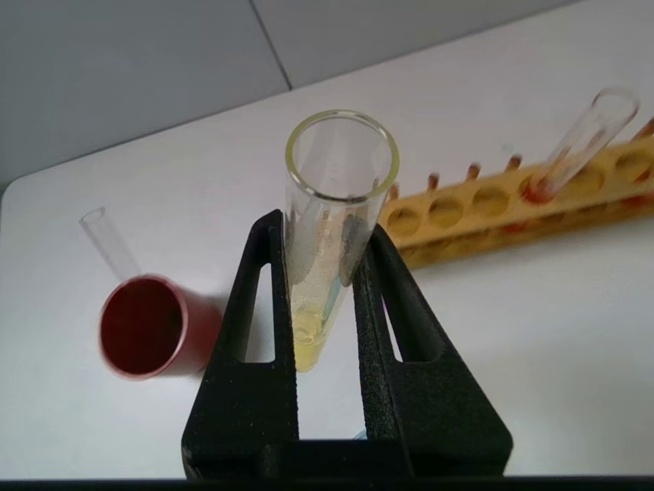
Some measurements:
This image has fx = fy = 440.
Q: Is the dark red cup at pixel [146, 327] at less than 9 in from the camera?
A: no
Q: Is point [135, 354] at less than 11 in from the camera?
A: no
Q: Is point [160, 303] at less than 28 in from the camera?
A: yes
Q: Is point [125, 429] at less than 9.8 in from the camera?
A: no
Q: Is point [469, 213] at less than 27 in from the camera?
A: yes
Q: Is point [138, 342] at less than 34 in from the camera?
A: yes
